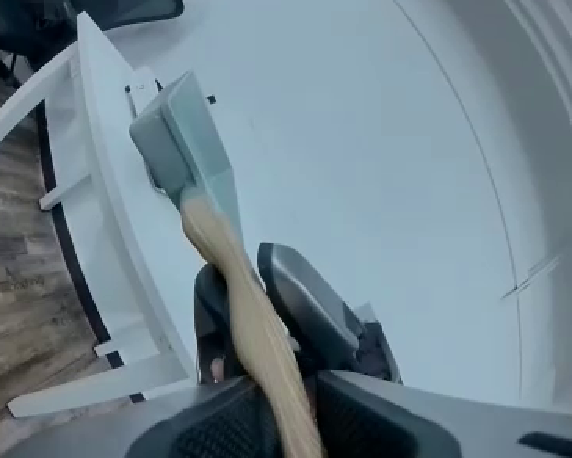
depth order the handle at 248,317 vs pixel 115,178 - farther - Pixel 115,178.
Euclidean distance the handle at 248,317 to pixel 97,138 - 462 millimetres.
pixel 463,258 distance from lens - 1048 millimetres.
